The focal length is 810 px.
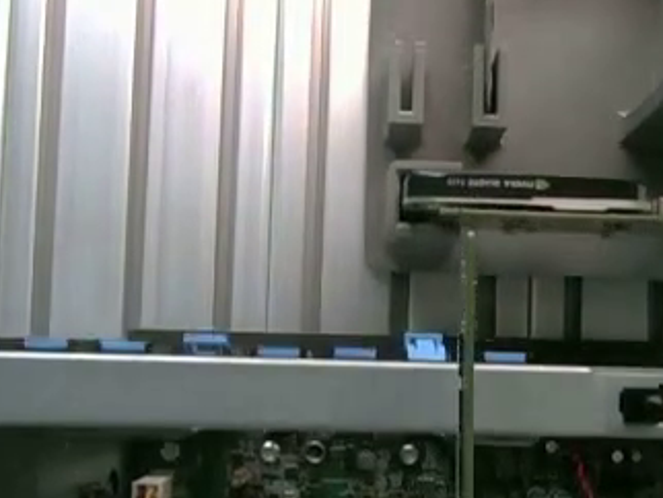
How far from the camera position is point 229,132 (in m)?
0.381

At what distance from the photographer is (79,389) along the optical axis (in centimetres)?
19.7

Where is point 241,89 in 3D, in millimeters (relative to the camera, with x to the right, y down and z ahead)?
(-39, -71, 384)

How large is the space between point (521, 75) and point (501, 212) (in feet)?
0.355

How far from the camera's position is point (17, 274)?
0.374 meters

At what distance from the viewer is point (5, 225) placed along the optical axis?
378mm

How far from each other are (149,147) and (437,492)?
0.199m

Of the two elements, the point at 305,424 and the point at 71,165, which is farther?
the point at 71,165

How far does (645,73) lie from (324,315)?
0.186 m

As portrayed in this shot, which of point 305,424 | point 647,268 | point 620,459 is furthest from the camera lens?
point 647,268

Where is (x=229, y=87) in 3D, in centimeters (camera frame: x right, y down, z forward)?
(-4.5, -7.2, 38.5)

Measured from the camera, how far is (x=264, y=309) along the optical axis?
36.7 centimetres

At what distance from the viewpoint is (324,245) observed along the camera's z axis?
0.370 m

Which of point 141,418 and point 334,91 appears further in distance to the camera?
point 334,91

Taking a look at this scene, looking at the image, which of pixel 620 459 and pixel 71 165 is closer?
pixel 620 459

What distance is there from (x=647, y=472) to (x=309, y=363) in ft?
0.679

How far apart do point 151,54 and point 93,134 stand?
0.146 feet

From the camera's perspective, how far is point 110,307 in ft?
1.214

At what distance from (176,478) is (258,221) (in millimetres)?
118

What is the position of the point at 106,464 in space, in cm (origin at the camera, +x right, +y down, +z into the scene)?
(-8.7, 8.4, 31.8)

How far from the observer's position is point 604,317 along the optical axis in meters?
0.362

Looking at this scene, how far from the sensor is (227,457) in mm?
340

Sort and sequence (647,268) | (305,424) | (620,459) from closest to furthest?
(305,424)
(620,459)
(647,268)
